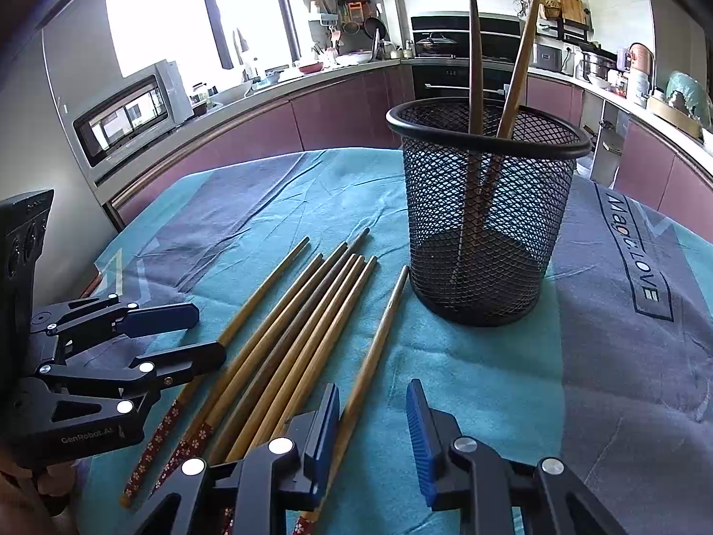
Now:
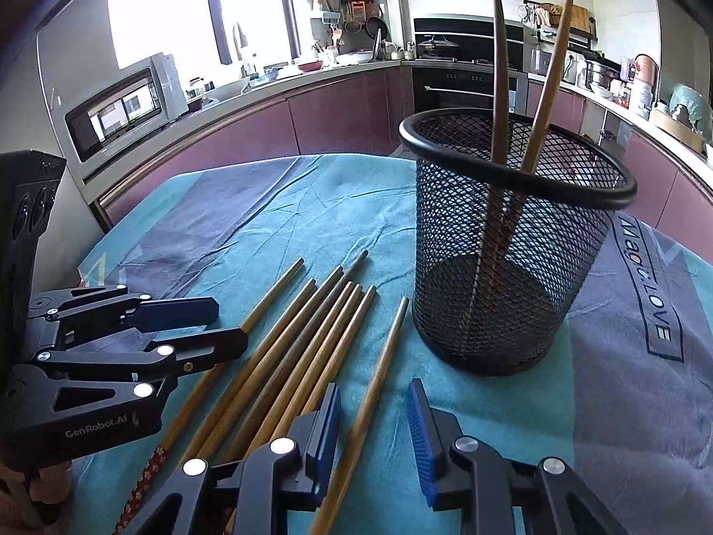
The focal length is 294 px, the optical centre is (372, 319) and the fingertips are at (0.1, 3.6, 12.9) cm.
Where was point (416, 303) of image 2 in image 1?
[411, 267]
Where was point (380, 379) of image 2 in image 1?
[382, 336]
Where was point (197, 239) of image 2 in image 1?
[213, 228]
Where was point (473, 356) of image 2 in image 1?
[462, 306]
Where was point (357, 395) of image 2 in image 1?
[361, 345]
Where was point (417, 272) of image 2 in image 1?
[410, 240]
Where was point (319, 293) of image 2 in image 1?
[325, 265]
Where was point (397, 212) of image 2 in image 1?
[396, 196]
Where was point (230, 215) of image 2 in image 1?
[242, 207]
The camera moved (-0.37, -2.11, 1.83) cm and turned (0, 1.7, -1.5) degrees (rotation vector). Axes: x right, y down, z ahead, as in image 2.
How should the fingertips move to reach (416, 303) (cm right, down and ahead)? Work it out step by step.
Match in image 1: (411, 267)
Lens distortion: small
With the camera's turn undone = (411, 267) rotated by (0, -1.7, 1.5) degrees = (403, 268)
Disparity in y = 268 - 303 = -35 px
Pixels from centre = 268 - 319 = -51 px
Depth = (focal length · move down - pixels from centre · move ahead) / disparity = (294 · (-2.11) - (-51) · 1.83) / (-35) = (-620.34 - (-93.33)) / (-35) = -527.01 / (-35) = 15.1 cm
Right of the camera = (x - centre x) · depth / focal length = (416 - 372) · 15.1 / 294 = 2.3 cm
Down from the camera = (y - centre y) · depth / focal length = (303 - 319) · 15.1 / 294 = -0.8 cm
Offset = (right, down, depth) - fingertips = (2.3, -0.8, 15.1) - (0.1, 3.6, 12.9) = (2.2, -4.4, 2.2) cm
Would closing now pinch that exact spot? no
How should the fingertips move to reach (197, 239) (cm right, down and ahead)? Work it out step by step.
Match in image 1: (213, 228)
Lens distortion: too large to triangulate
Estimated depth ≈ 23.0 cm
Right of the camera ≈ -16.2 cm
Down from the camera ≈ -7.4 cm
Offset = (right, down, depth) - fingertips = (-16.2, -7.4, 23.0) - (0.1, 3.6, 12.9) = (-16.3, -11.0, 10.1) cm
Would closing now pinch that exact spot? no
